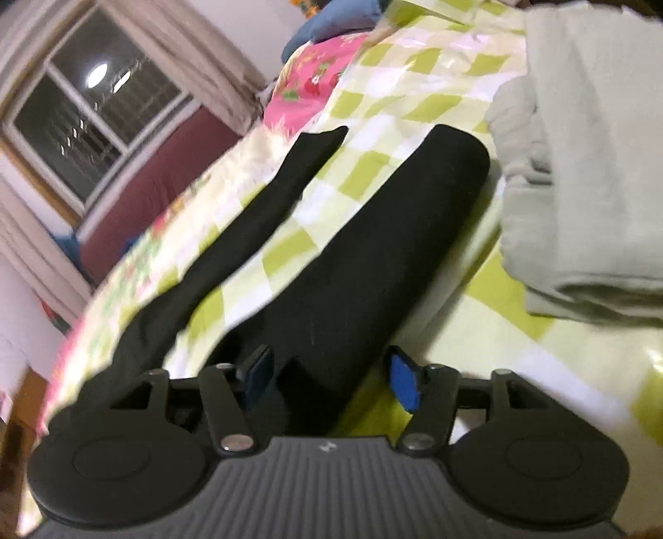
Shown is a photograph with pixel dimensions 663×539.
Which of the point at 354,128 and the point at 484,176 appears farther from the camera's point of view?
the point at 354,128

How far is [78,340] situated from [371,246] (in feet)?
4.01

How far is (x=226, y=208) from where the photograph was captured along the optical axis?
0.53 m

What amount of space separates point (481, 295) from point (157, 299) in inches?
18.02

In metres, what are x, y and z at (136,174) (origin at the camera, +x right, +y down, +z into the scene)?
(-1.367, -0.760, 1.846)

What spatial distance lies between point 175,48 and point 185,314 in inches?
93.10

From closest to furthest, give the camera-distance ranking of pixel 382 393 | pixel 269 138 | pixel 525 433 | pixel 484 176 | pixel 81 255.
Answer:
pixel 525 433 → pixel 382 393 → pixel 484 176 → pixel 269 138 → pixel 81 255

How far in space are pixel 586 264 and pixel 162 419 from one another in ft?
0.43

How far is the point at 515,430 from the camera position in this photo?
5.4 centimetres

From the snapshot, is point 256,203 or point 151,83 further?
point 151,83

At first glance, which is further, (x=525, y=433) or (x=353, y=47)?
(x=353, y=47)

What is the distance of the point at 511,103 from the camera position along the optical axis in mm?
126

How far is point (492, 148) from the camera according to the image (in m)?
0.20

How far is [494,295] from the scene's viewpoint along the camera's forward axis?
143 millimetres

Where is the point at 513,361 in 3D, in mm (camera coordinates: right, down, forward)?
(84, 36, 117)

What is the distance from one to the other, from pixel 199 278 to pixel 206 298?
5.1cm

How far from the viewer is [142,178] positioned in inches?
72.55

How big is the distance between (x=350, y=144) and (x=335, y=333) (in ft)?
1.03

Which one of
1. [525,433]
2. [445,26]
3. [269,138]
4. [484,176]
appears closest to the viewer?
[525,433]

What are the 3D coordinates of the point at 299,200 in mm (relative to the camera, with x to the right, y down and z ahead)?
(-33, -98, 376)

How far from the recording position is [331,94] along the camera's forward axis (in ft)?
1.67

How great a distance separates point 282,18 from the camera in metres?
1.77

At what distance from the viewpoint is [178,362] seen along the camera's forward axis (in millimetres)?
291
